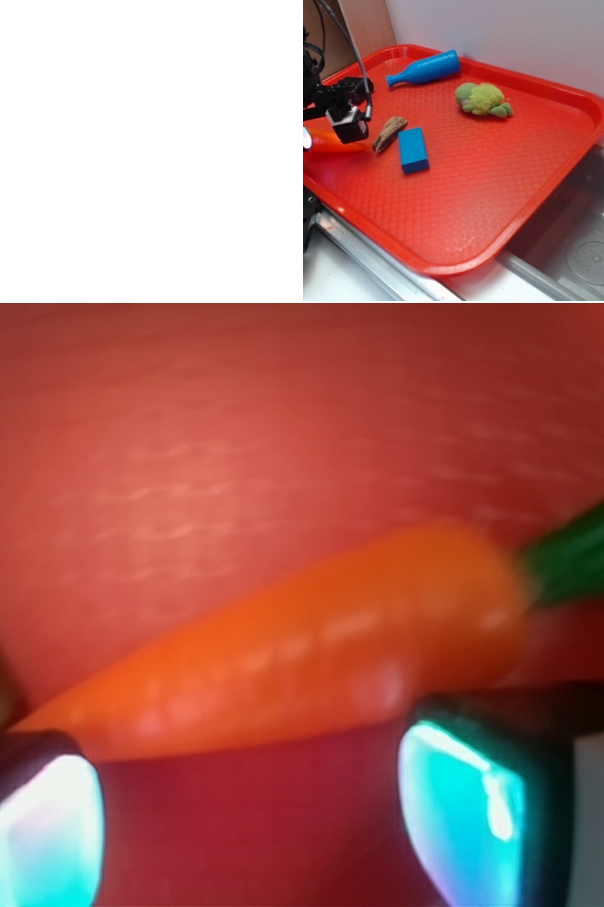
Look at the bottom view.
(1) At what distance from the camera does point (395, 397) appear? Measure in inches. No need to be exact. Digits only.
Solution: 3
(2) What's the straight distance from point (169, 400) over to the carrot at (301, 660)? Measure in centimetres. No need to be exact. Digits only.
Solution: 6
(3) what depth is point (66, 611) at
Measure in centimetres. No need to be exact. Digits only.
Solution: 8
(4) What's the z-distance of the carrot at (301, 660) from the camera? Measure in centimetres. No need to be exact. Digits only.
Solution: 7
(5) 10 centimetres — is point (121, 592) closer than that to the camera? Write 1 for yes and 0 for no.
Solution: 1
